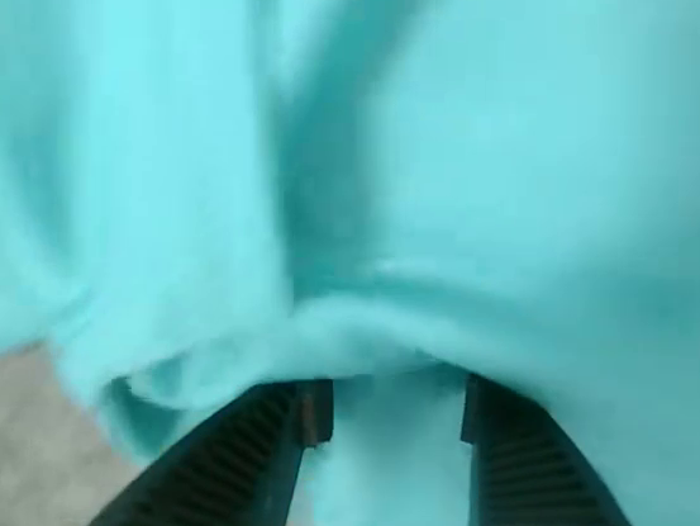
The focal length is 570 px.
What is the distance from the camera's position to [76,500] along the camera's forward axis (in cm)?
16.0

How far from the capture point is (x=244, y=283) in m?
0.12

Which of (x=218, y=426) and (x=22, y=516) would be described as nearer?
(x=218, y=426)

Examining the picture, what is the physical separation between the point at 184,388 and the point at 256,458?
0.04m

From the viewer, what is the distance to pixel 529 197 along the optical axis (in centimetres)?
11.2

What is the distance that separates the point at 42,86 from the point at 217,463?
0.251 ft

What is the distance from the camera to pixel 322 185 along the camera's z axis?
11.4 centimetres

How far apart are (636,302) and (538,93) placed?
0.160 feet

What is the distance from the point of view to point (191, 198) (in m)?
0.11

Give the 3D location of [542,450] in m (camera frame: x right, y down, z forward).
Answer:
(0.033, 0.032, 0.096)

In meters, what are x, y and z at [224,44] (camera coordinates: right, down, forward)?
(-0.022, -0.038, 0.102)

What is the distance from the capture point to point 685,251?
0.371 feet

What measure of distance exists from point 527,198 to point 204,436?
75 millimetres

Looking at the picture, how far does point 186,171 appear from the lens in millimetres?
112

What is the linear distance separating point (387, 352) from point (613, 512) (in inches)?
2.08

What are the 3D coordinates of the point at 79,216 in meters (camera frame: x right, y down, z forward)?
(-0.056, -0.010, 0.120)

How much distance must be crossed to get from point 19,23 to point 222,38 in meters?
0.04

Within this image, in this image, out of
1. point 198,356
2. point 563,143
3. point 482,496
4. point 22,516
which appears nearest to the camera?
point 482,496

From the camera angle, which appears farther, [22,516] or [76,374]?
[22,516]

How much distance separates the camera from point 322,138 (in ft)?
0.36

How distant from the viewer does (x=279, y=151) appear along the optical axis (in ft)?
0.36

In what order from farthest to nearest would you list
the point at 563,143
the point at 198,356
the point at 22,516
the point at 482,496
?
the point at 22,516 > the point at 198,356 > the point at 563,143 > the point at 482,496
